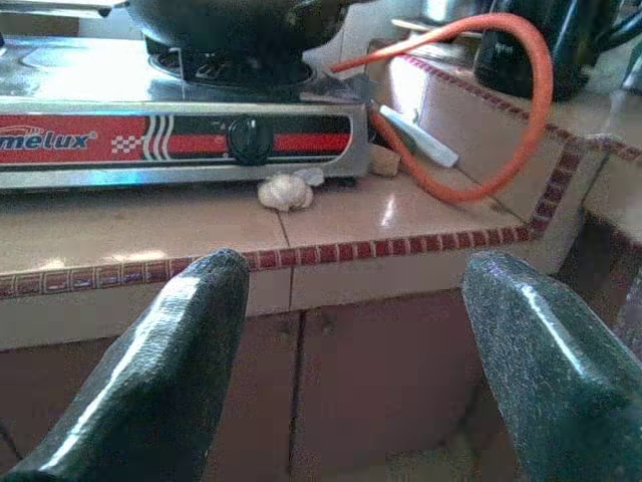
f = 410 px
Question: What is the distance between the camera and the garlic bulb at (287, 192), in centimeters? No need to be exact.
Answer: The depth is 42 centimeters.

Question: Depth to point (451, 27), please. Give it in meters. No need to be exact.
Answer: Roughly 0.59 meters from the viewpoint.

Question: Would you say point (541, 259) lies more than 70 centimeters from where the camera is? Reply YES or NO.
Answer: NO

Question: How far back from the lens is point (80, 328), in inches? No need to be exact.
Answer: About 14 inches.

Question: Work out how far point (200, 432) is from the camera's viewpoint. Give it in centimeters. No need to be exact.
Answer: 7 centimeters or so.

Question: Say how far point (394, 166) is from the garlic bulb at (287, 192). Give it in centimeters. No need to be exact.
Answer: It's about 17 centimeters.

